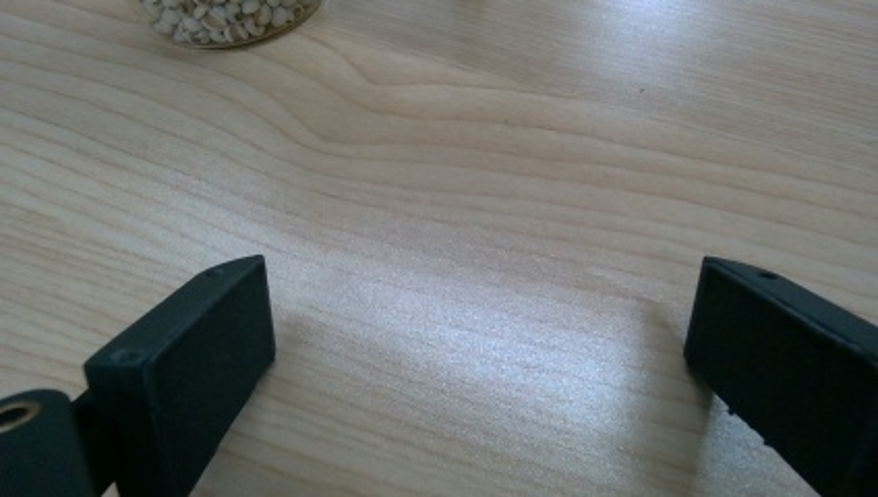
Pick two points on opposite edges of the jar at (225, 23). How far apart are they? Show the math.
True span ≈ 4.5 cm
Endpoints: (150, 23), (299, 23)
Span in the image = 299 - 150 = 149 px
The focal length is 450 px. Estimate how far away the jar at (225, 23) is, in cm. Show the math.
Depth = focal length · true span / span in the image = 450 · 4.5 / 149 = 13.6 cm
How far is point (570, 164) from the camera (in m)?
0.122
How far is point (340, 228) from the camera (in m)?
0.113
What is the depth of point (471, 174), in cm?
12.1
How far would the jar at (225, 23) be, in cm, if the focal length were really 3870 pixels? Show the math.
Depth = focal length · true span / span in the image = 3870 · 4.5 / 149 = 116.9 cm
